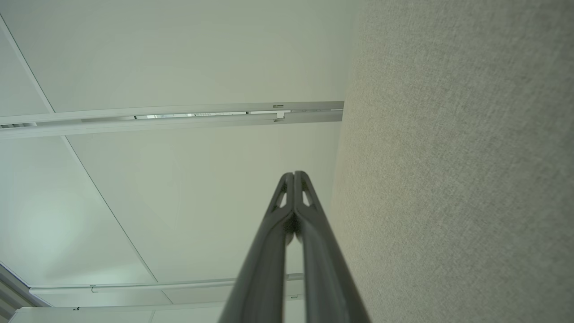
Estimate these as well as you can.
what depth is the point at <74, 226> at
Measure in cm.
91.9
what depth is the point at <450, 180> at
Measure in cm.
16.2
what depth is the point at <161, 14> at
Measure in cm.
59.1
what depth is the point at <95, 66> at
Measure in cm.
64.3
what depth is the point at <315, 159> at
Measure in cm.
86.3
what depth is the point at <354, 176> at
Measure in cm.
35.0
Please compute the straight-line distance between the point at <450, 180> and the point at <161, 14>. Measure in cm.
75.4
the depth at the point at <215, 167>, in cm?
83.5
